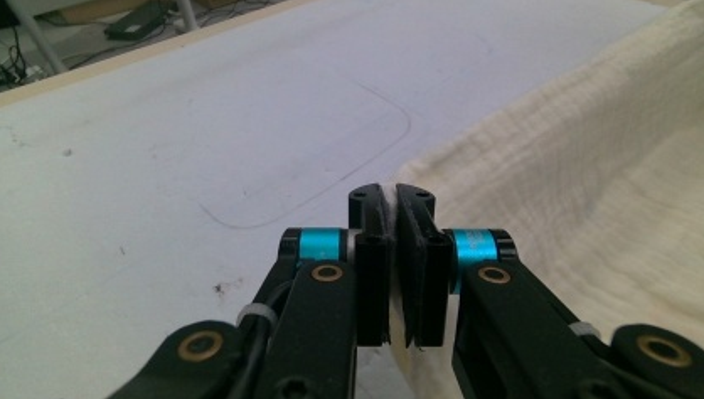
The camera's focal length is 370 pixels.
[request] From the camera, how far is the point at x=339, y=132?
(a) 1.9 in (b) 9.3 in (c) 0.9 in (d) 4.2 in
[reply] (b)
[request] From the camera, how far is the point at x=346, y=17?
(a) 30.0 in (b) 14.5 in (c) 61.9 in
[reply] (b)
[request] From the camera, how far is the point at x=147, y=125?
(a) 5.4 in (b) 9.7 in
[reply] (b)
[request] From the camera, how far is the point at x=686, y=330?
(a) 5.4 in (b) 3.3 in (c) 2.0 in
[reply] (a)
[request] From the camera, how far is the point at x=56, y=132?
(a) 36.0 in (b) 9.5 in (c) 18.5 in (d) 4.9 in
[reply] (b)
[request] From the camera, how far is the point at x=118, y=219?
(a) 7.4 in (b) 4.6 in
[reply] (a)
